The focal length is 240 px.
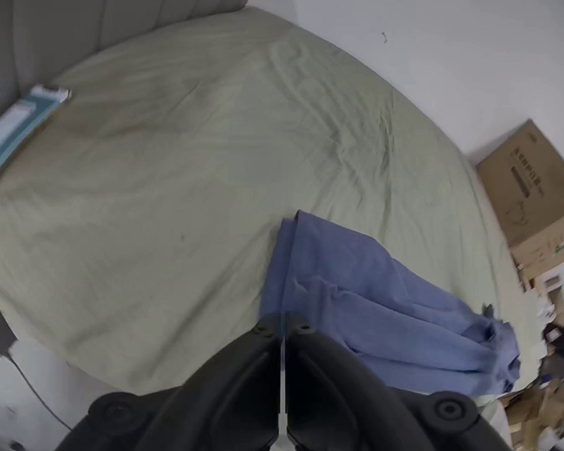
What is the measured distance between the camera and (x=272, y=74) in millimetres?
392

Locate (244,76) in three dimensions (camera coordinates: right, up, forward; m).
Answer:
(-0.062, 0.249, 0.345)

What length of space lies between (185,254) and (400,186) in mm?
387

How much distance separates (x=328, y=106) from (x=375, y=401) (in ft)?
1.546

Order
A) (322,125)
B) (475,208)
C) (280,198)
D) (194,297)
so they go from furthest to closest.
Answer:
(475,208) → (322,125) → (280,198) → (194,297)

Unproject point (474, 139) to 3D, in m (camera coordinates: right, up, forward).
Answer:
(1.088, 0.476, 1.004)

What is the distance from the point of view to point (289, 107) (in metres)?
0.352

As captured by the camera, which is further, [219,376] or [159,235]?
[159,235]

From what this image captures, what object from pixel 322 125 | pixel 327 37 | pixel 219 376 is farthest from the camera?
pixel 327 37

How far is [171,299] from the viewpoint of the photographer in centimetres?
15.1

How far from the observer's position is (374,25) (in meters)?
0.728

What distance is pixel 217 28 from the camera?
1.408 ft

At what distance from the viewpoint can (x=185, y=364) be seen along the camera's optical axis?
135 mm

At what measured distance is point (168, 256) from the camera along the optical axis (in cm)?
16.5

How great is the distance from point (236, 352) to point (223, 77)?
372 millimetres

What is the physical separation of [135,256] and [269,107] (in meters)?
0.278

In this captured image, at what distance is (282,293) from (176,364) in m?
0.098

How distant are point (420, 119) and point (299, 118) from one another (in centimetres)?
77.8

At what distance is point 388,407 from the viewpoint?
0.046 meters

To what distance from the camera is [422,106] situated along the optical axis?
970 millimetres

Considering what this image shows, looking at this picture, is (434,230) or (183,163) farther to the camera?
(434,230)

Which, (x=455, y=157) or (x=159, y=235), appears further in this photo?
(x=455, y=157)

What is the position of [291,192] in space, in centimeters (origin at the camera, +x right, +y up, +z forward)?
(1.1, 3.6, 26.2)
